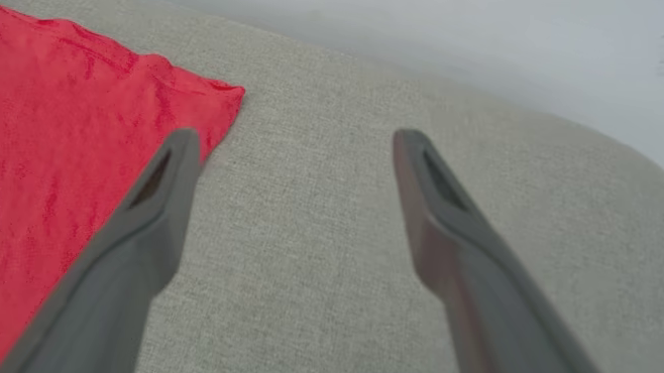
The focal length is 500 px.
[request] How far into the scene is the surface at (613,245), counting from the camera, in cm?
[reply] Approximately 36.2 cm.
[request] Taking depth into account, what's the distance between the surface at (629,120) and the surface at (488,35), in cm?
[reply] Approximately 19.4 cm.
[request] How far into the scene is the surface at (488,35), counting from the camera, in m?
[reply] Approximately 0.507 m.
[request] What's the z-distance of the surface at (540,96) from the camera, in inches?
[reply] Approximately 22.1 in.
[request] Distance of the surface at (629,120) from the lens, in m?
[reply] Approximately 0.564 m.
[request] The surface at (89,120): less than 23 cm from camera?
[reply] No.
